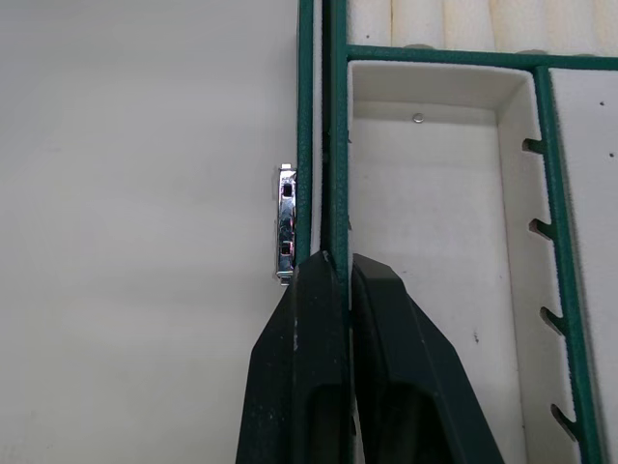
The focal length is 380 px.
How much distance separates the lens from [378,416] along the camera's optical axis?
0.207ft

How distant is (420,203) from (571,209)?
4.2cm

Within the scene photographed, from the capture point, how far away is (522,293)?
0.113 meters

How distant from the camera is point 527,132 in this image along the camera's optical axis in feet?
0.379

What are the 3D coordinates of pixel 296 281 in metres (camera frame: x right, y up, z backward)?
(-0.002, -0.010, -0.076)

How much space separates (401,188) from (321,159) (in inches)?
1.35

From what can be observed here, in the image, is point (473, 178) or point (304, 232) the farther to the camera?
point (473, 178)

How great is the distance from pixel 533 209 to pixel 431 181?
0.031 metres

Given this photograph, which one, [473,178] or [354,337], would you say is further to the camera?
[473,178]

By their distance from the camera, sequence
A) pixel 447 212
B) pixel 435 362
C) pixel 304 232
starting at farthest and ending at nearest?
1. pixel 447 212
2. pixel 304 232
3. pixel 435 362

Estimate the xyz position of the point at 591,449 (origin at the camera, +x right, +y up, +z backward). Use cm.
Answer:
(6.6, -5.1, -8.7)

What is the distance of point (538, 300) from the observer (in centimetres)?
10.7

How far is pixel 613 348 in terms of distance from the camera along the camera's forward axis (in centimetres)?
9.3

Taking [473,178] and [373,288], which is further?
[473,178]

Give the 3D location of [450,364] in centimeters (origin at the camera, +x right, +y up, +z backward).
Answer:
(2.4, -2.3, -6.3)

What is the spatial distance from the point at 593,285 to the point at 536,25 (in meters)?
0.085

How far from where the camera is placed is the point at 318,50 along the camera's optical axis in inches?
4.17

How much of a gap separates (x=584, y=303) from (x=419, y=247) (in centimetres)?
4.5

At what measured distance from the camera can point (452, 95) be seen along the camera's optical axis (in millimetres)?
124

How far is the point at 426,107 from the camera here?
12.9cm

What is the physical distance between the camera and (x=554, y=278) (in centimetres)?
10.2

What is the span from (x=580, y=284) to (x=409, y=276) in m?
0.045

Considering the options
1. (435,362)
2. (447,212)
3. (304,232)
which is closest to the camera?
(435,362)
